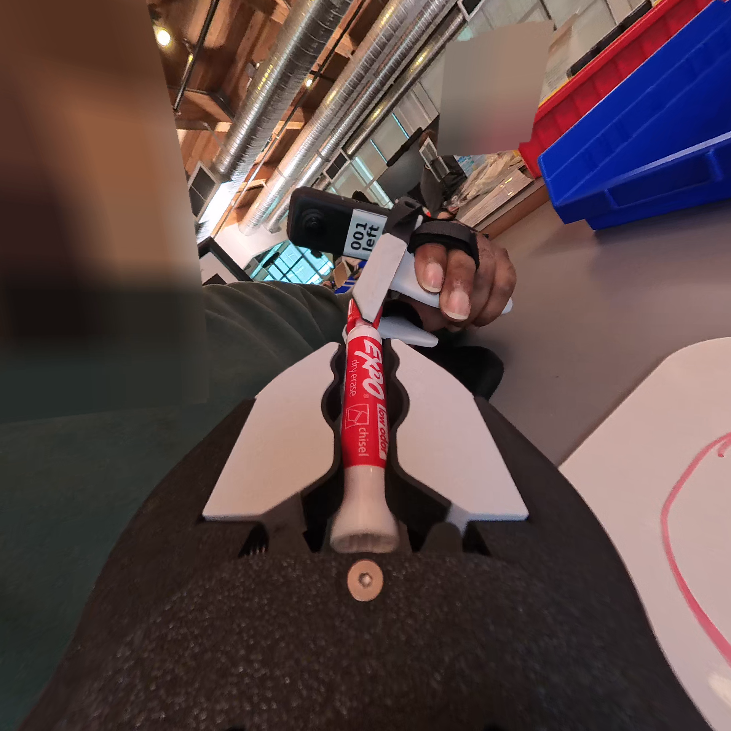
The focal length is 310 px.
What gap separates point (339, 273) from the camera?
4098 millimetres

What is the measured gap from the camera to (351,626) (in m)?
0.045

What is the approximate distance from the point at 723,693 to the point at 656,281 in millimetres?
230

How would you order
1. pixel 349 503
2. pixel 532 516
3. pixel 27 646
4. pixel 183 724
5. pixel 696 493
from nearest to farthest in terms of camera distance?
pixel 183 724, pixel 532 516, pixel 349 503, pixel 696 493, pixel 27 646

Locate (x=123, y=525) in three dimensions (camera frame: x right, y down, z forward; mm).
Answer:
(-143, 95, 182)

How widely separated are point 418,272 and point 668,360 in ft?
0.468

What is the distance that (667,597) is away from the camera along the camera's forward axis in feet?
0.335

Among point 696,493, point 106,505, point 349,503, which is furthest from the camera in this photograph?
point 106,505

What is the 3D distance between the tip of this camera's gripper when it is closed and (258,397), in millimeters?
62

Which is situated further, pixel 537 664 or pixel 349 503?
pixel 349 503

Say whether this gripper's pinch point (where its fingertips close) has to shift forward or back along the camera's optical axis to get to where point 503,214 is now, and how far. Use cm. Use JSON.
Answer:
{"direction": "forward", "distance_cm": 45.7}

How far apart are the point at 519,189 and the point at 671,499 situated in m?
0.733

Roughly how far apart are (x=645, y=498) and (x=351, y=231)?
0.814 ft

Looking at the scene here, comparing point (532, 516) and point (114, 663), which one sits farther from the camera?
point (532, 516)

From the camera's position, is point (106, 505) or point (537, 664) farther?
point (106, 505)

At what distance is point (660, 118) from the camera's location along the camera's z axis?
33.2 cm

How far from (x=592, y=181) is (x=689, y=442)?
32.9 cm

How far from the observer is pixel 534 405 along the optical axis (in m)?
0.208

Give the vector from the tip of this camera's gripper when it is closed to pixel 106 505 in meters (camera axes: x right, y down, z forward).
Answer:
(-0.155, 0.092, 0.039)

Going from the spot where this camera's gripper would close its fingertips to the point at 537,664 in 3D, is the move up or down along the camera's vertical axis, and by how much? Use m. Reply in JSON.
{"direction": "down", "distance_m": 0.048}

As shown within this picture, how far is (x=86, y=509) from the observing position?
178mm

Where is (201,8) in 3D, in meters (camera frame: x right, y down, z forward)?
(-1.372, -2.987, 2.566)

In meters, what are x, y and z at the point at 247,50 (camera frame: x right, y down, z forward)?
(-1.222, -3.268, 3.181)

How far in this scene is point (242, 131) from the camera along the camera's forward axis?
10.929 feet

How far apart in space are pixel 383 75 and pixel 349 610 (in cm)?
592.3

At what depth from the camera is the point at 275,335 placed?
1.120 ft

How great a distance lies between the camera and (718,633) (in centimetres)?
9.0
